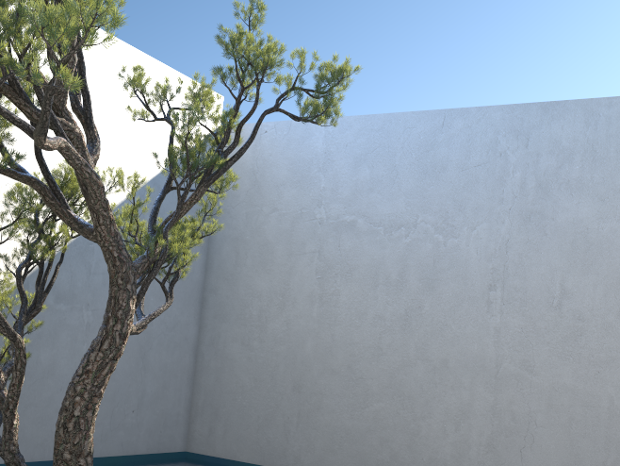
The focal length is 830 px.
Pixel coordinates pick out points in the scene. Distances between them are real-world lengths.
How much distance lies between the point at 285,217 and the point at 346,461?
6.47ft

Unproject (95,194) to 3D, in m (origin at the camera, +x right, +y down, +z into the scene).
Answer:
(-0.90, -0.16, 3.49)

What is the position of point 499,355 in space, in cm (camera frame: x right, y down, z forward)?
(128, 82, 562)

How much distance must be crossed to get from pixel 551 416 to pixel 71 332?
327 centimetres

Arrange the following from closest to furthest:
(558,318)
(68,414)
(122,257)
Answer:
(68,414), (122,257), (558,318)

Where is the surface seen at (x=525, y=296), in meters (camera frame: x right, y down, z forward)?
(1.44, 0.43, 5.61)

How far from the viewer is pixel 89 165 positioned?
3.60 metres

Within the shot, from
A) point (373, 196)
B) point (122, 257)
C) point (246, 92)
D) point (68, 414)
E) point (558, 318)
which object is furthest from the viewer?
point (373, 196)

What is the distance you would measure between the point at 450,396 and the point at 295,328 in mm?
1361

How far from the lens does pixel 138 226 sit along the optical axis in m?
4.42

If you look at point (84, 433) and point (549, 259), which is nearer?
point (84, 433)

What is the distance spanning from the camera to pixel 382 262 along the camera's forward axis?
6.18 m

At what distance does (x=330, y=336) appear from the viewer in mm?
6282

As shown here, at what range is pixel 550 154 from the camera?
572 centimetres

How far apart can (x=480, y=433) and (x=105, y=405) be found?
2674mm

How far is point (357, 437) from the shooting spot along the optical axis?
237 inches

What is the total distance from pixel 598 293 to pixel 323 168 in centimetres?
229

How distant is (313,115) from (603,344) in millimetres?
2525

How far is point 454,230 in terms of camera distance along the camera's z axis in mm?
5948

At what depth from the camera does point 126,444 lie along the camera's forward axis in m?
6.13

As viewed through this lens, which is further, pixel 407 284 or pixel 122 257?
pixel 407 284

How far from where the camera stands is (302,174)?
6664 mm

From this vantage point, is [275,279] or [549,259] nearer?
[549,259]
